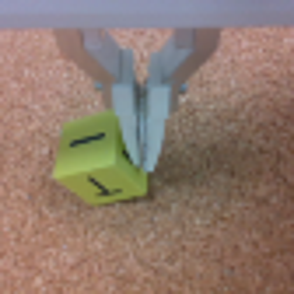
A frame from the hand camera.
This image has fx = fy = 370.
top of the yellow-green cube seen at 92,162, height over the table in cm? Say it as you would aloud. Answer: Four centimetres.
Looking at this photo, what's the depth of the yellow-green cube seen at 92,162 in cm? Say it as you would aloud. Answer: Nineteen centimetres.
